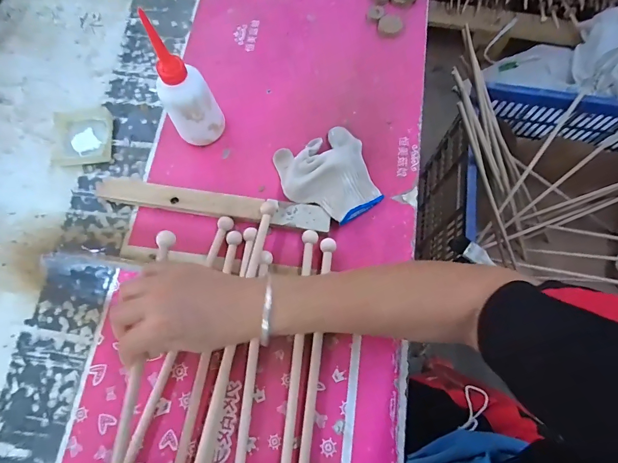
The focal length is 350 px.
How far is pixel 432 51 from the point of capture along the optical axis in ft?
4.271

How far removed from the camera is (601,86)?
3.615 ft

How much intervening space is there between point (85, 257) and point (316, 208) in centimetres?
28.8

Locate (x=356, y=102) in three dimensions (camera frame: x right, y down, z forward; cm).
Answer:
(6.7, -18.1, 49.5)

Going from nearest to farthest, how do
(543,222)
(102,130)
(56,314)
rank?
(56,314) → (102,130) → (543,222)

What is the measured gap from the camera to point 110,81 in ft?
1.671

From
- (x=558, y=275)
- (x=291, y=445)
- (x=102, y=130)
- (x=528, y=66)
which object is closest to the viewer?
(x=291, y=445)

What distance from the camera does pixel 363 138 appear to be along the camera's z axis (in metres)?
0.484

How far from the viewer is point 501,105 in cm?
82.0

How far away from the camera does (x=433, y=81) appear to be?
4.425 feet

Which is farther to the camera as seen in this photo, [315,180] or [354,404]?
[315,180]

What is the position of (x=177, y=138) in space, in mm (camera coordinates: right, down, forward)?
(-179, -126, 481)

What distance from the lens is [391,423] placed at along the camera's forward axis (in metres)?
0.374

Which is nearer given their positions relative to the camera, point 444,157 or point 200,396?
point 200,396

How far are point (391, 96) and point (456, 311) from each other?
31.9 cm

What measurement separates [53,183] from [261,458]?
1.387 ft

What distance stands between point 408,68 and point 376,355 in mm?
390

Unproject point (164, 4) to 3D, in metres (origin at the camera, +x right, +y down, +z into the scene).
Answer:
(-0.224, -0.354, 0.550)

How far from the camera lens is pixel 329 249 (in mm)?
416

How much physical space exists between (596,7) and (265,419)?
5.267 feet

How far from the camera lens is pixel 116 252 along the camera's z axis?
435 mm

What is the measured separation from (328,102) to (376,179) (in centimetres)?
13.1

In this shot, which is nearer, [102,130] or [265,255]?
[265,255]
